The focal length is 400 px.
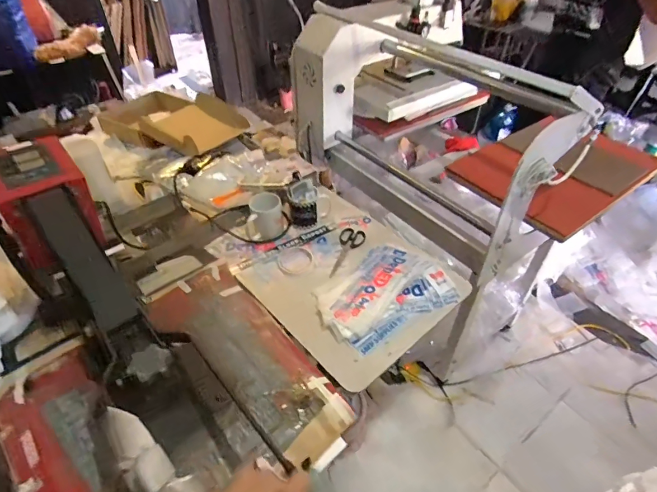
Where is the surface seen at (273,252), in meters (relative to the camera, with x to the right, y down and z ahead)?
(-0.137, 0.017, 0.995)

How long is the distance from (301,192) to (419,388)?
2.911 ft

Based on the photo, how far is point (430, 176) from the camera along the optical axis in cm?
143.2

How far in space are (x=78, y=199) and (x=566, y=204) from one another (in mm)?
1384

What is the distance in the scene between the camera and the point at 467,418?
4.642ft

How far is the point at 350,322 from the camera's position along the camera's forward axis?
831 millimetres

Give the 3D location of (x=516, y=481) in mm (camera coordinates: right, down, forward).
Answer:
(603, 757, 1285)

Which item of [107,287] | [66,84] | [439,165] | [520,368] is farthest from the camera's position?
[66,84]

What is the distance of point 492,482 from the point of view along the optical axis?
4.220ft

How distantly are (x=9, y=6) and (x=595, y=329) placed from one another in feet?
9.69

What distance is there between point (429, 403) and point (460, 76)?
1.09m

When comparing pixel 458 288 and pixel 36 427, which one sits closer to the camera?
pixel 36 427

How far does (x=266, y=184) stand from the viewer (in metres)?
1.15

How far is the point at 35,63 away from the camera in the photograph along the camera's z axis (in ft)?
6.52

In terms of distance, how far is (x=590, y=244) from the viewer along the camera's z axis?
6.341 ft

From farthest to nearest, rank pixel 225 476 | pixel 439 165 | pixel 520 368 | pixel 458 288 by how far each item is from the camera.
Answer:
pixel 520 368 → pixel 439 165 → pixel 458 288 → pixel 225 476

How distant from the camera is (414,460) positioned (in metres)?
1.32

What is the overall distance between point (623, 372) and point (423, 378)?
0.78m

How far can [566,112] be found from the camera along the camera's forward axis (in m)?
0.93

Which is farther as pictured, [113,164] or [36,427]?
[113,164]

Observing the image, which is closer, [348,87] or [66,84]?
[348,87]

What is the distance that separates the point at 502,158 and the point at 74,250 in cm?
118.7

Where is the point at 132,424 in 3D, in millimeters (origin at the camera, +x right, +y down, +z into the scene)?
(-218, 199, 445)
